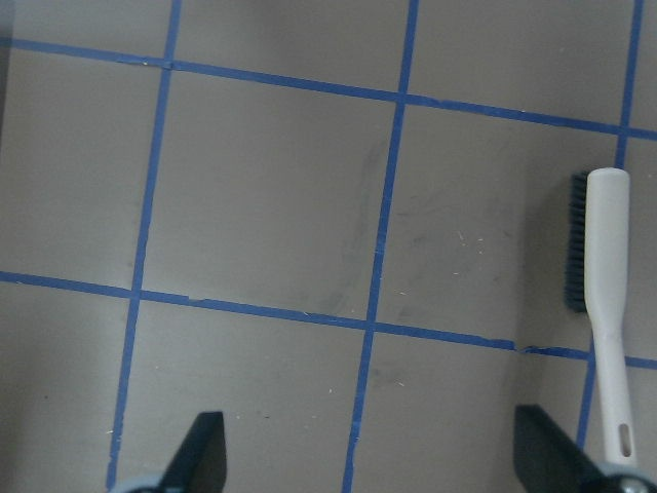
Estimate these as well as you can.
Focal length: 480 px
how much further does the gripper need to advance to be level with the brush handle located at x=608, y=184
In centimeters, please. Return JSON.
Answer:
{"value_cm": 29.2}
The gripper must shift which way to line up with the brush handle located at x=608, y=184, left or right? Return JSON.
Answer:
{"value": "right"}
